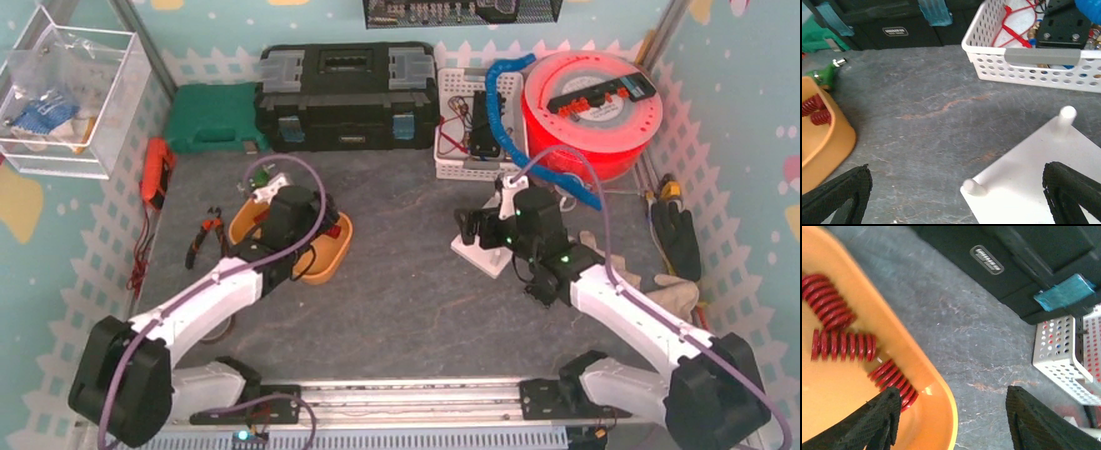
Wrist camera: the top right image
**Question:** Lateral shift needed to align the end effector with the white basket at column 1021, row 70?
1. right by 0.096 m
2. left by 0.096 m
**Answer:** 1

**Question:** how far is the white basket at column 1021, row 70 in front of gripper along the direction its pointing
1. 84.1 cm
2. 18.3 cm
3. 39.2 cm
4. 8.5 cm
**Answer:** 2

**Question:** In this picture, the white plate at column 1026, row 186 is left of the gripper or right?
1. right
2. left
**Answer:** 1

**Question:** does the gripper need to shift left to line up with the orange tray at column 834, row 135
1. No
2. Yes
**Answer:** 2

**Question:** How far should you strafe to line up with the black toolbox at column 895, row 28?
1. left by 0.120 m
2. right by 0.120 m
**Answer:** 1

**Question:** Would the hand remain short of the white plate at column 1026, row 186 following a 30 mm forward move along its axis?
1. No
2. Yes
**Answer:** 2

